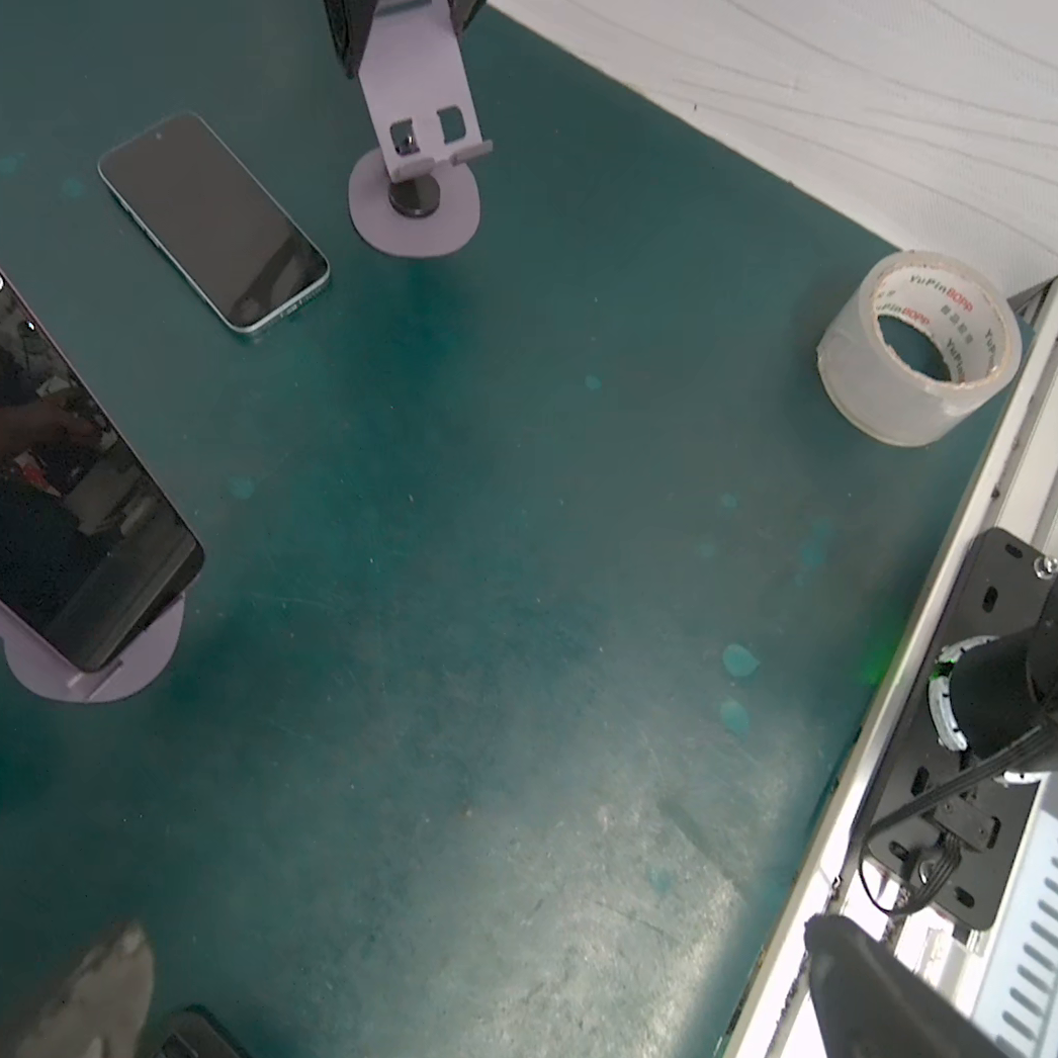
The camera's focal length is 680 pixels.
Q: Judging by the image, how wide do you think the phone at (175, 174) is (centimetres)? Reply in plain English.
A: The physical width of the phone at (175, 174) comes out to 7.2 cm.
Q: From the camera, how far is the tape roll (centimetres)? Reply in plain English.
A: The depth of the tape roll is 41.0 cm.
Q: what depth is the phone at (175, 174) at
Use centimetres. Reply in plain English.
A: The distance between the camera and the phone at (175, 174) comes out to 41.8 cm.
